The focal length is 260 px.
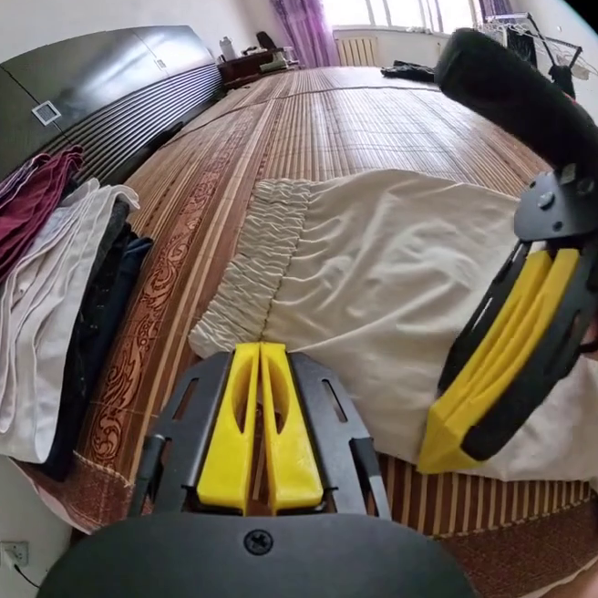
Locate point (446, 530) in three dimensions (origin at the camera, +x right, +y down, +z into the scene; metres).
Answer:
(0.117, 0.156, 0.121)

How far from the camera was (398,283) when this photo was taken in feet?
0.695

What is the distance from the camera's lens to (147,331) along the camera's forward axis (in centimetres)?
27.5

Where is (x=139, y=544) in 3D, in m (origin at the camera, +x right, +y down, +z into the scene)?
(-0.032, 0.050, 0.030)

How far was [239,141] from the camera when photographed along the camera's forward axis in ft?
1.979

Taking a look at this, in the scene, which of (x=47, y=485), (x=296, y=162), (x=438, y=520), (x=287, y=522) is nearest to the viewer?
(x=287, y=522)

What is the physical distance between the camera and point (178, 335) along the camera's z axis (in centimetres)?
26.3

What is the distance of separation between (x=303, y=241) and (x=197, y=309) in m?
0.140

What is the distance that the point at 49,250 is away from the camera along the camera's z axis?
0.622 feet

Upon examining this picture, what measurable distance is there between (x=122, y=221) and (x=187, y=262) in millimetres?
109

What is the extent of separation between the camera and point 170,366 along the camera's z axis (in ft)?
0.788

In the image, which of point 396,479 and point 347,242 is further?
point 347,242

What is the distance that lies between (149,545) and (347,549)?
43mm

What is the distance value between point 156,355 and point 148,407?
0.201ft

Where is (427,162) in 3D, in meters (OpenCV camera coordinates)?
(0.240, -0.256, 0.425)

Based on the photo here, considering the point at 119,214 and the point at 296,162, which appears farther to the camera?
the point at 296,162

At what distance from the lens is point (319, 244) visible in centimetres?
24.9

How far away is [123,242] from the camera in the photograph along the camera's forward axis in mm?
319

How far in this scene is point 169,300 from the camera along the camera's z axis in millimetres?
299

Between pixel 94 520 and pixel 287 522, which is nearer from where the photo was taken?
pixel 287 522

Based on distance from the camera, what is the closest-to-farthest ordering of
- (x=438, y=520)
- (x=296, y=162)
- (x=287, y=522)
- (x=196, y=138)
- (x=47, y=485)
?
(x=287, y=522) < (x=438, y=520) < (x=47, y=485) < (x=296, y=162) < (x=196, y=138)

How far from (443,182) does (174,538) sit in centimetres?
37.6

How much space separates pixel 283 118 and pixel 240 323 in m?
0.706
